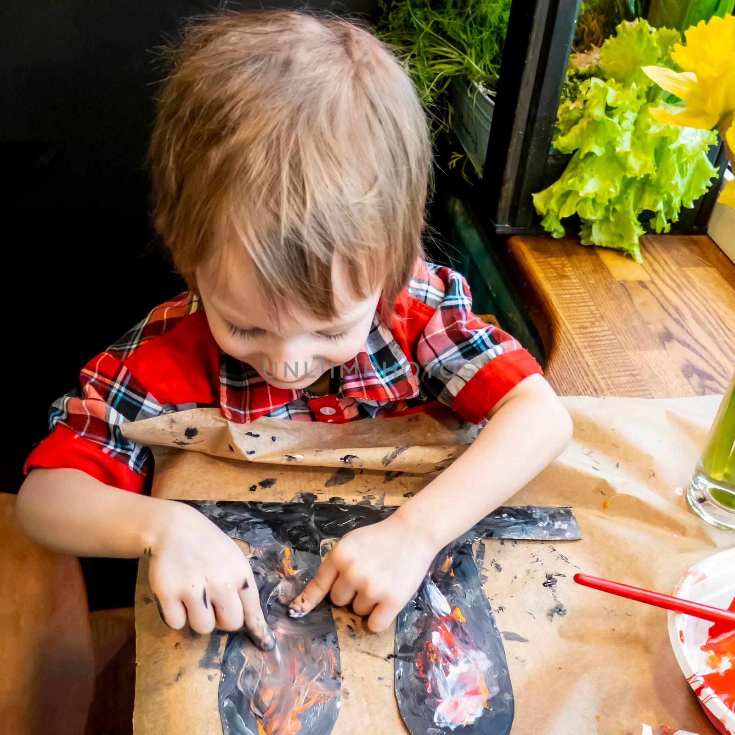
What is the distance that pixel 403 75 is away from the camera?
68cm

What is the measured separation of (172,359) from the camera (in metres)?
0.76

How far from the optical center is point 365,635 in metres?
0.58

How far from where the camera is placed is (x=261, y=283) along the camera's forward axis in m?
0.58

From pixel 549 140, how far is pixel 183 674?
0.92 metres

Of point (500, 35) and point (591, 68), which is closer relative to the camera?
point (591, 68)

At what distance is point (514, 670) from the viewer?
0.56m

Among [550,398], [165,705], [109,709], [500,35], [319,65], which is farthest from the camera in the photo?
[500,35]

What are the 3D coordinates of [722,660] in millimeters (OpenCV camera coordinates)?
(292, 241, 544)

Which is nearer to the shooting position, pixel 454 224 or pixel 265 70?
pixel 265 70

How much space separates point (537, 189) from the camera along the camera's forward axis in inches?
43.1

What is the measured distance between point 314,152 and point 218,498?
35 cm

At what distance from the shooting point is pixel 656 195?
1.03m

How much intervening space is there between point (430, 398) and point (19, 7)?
3.10 ft

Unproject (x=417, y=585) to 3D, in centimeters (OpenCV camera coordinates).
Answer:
(5, 20, 61)

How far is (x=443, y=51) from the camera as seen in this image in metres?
1.27

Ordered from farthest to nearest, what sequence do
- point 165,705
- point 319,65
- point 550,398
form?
point 550,398 → point 319,65 → point 165,705

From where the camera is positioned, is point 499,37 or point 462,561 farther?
point 499,37

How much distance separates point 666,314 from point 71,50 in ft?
3.57

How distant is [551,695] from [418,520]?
0.19 metres

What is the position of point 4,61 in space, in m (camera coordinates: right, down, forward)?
(-0.62, -0.53, 1.14)

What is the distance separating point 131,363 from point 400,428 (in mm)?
313

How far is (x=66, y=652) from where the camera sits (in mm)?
844
